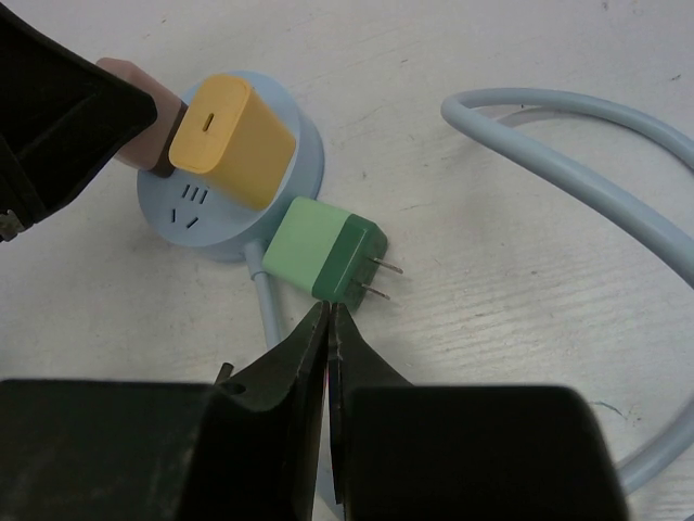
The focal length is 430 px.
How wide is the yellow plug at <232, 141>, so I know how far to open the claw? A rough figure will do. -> approximately 5 centimeters
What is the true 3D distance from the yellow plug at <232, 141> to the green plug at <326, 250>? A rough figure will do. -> approximately 6 centimeters
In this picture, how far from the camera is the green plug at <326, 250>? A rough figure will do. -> approximately 19 centimeters
